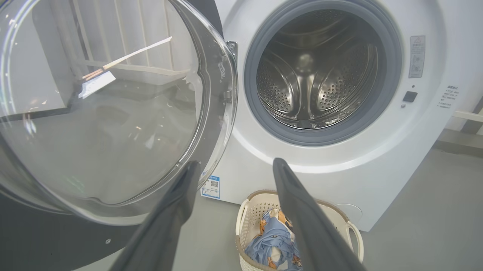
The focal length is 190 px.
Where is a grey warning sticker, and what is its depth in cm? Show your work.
Position in the image: (417, 56)
Opposite edges: (416, 78), (418, 35)
Size in pixels = sqrt((418 - 416)^2 + (78 - 35)^2) = 43 px
Real size ≈ 8.0 cm
Depth = focal length * real size / size in pixels = 190 * 8.0 / 43 = 35.3 cm
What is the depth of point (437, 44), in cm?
32.2
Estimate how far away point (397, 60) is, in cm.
35.5
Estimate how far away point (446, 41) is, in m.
0.310
